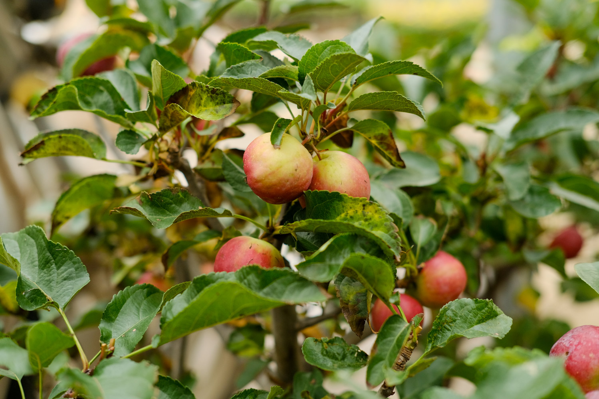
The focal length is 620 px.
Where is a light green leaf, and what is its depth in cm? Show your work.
Position in the image: (232, 298)
Opposite edges: (161, 317), (309, 281)
Span in the image = √((309 - 161)² + (317 - 281)²) = 152 px
Physical span ≈ 11.2 cm
Depth = focal length × physical span / span in the image = 620 × 11.2 / 152 = 45.7 cm
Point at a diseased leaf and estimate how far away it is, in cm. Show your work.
Position in the image: (392, 70)
Opposite edges: (354, 75), (434, 75)
Span in the image = 434 - 354 = 80 px
Physical span ≈ 6.6 cm
Depth = focal length × physical span / span in the image = 620 × 6.6 / 80 = 51.1 cm
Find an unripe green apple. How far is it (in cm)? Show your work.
Position in the image: (277, 168)
Opposite edges: (245, 149), (307, 187)
Span in the image = √((307 - 245)² + (187 - 149)²) = 73 px
Physical span ≈ 5.7 cm
Depth = focal length × physical span / span in the image = 620 × 5.7 / 73 = 48.4 cm
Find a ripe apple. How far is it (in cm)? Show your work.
Position in the image: (246, 254)
Opposite edges: (216, 255), (280, 253)
Span in the image = √((280 - 216)² + (255 - 253)²) = 64 px
Physical span ≈ 5.4 cm
Depth = focal length × physical span / span in the image = 620 × 5.4 / 64 = 52.3 cm
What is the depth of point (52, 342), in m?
0.490
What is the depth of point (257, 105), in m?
0.633
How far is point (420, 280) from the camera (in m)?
0.641
